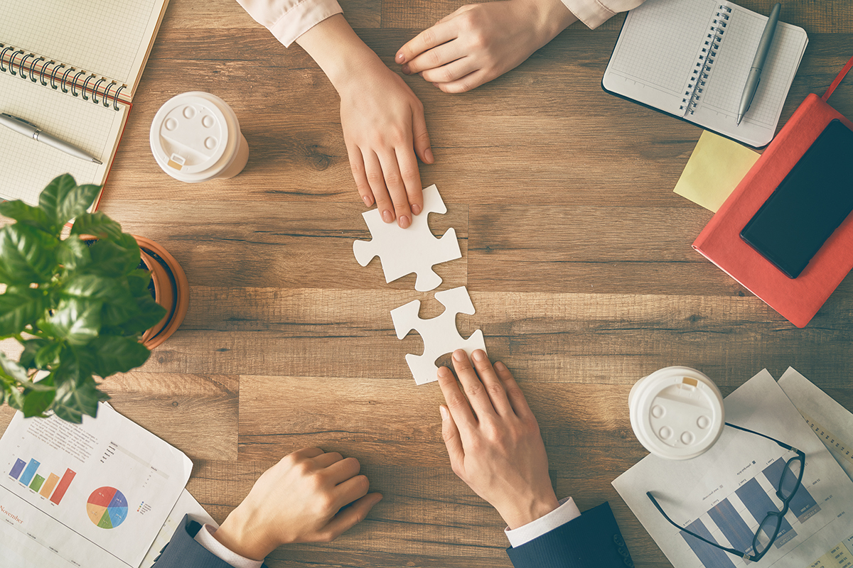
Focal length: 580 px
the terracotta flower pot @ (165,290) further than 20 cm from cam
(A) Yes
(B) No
A
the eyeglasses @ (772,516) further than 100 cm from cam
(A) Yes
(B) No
B
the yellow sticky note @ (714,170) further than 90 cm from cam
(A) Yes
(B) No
B
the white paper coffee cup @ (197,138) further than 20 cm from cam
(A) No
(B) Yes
B
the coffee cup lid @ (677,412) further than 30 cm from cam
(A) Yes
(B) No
A
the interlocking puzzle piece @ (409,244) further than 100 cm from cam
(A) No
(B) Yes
A
